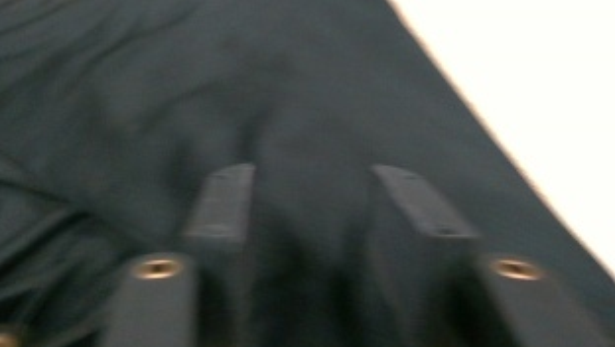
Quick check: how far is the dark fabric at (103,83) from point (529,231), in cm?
20.1 cm
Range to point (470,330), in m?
0.069 m
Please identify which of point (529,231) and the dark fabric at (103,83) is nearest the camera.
Point (529,231)
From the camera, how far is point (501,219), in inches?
7.0 in
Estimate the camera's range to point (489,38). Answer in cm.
23.5 cm
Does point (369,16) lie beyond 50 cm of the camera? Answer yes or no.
No
